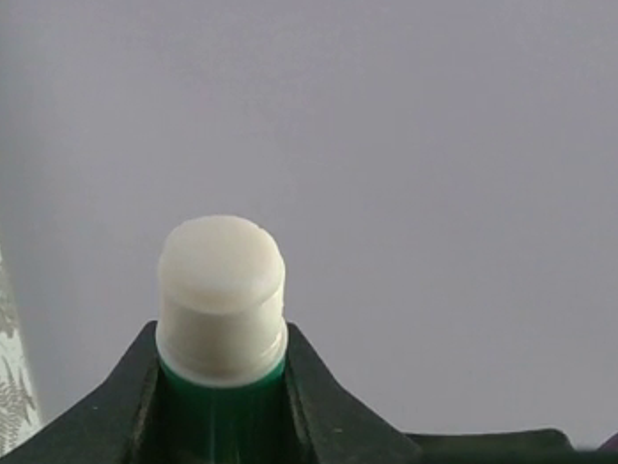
The z-distance from the camera to the spot at pixel (556, 238) is seventy-eight centimetres.
By my estimate, the spot at pixel (526, 323) is seventy-eight centimetres from the camera.
Looking at the spot at pixel (195, 332) and the spot at pixel (563, 422), the one further back is the spot at pixel (563, 422).
In this image, the depth of the spot at pixel (307, 303) is roughly eighty-one centimetres.
The distance from the camera to the spot at pixel (22, 417) is seventy-six centimetres.
The distance separating the spot at pixel (176, 340) and the spot at pixel (556, 238) is roughly seventy-two centimetres.
